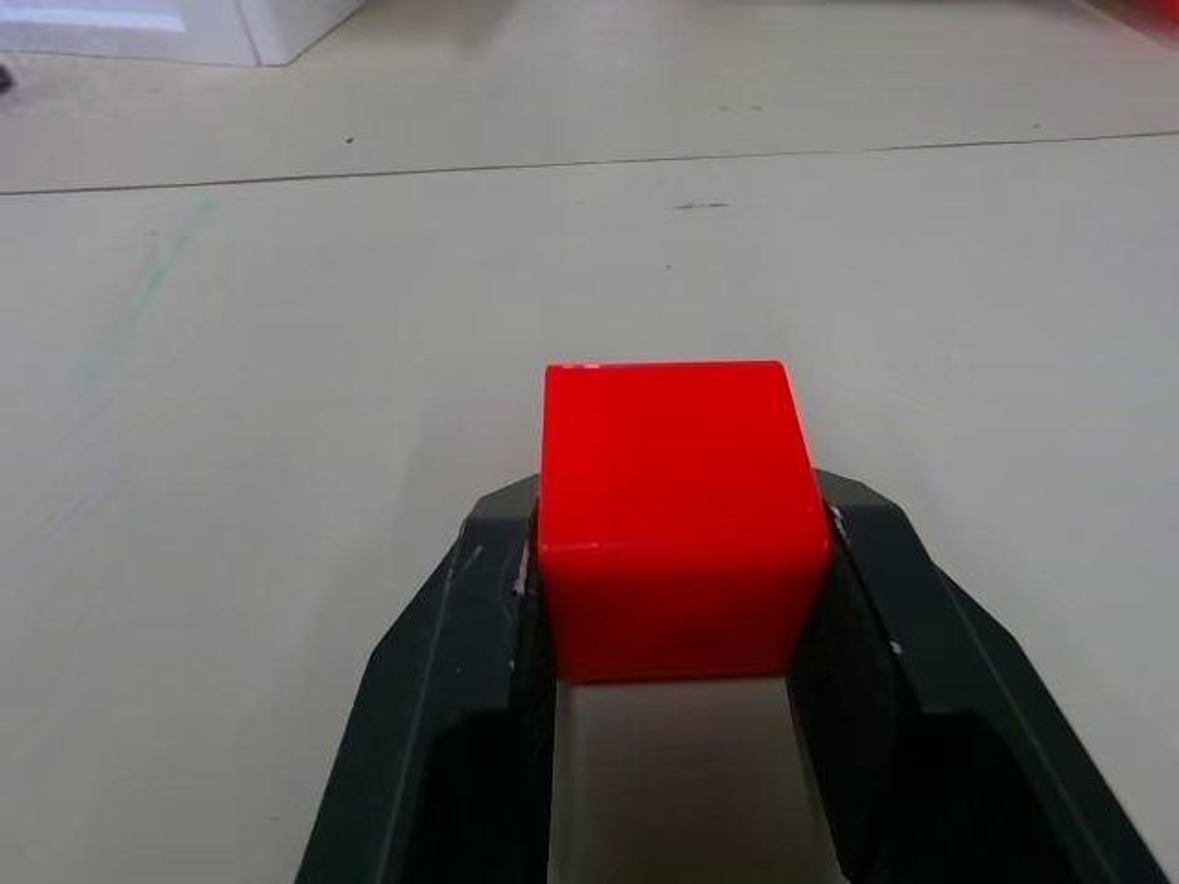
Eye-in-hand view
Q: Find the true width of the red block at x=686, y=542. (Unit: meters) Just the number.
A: 0.03
